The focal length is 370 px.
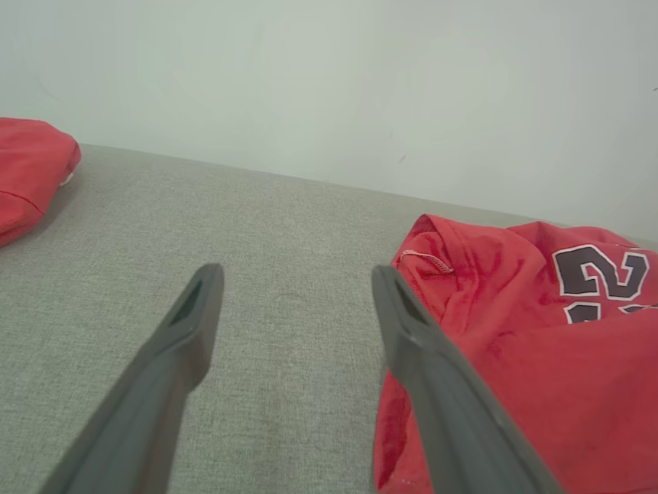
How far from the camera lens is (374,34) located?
21.96 inches

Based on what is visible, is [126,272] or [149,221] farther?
[149,221]

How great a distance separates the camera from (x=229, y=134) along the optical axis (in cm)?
59.8

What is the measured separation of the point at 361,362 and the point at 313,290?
2.48 inches

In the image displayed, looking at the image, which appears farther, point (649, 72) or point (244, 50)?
point (649, 72)

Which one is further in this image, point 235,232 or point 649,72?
point 649,72

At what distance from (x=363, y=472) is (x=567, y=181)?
73.0cm

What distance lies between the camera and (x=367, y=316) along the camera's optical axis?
25.6 centimetres

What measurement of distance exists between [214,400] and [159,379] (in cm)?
13.1

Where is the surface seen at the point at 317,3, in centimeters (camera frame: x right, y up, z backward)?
(-1.7, 34.3, -52.6)

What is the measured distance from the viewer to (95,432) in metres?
0.055

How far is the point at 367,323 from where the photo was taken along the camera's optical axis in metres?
0.250

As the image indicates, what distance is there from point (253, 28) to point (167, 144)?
22.2 centimetres

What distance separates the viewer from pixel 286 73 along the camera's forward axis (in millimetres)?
565

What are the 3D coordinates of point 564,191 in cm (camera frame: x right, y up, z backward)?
(43.7, 10.3, -73.6)

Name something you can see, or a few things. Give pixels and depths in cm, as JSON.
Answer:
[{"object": "jersey", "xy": [559, 339], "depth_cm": 25.3}]

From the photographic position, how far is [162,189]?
34.2cm

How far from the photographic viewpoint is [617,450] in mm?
213
